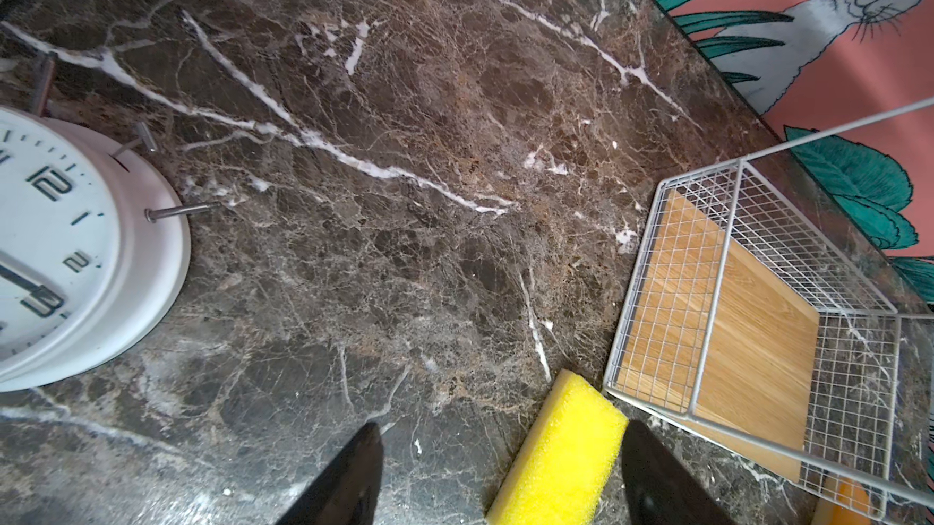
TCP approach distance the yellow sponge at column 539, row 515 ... 3 inches
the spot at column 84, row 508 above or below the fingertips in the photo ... below
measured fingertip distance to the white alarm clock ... 7 inches
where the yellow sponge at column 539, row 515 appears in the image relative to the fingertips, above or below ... below
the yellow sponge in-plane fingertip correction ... 1 inch right and 8 inches down
